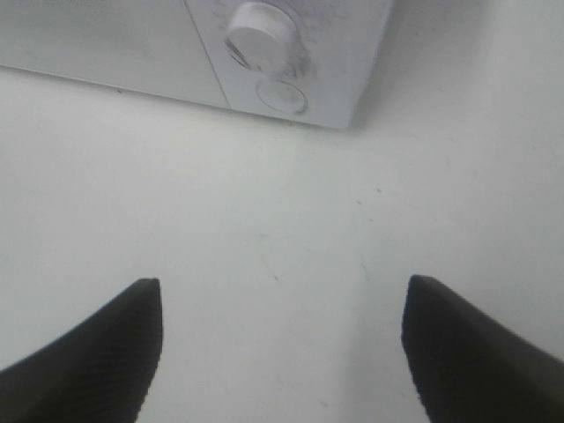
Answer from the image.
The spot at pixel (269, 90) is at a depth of 30.0cm.
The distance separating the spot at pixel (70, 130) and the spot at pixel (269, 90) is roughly 19.1cm.
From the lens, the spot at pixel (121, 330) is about 9.1cm away.
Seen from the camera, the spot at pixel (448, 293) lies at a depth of 10.6cm.
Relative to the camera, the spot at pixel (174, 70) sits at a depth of 31.7cm.
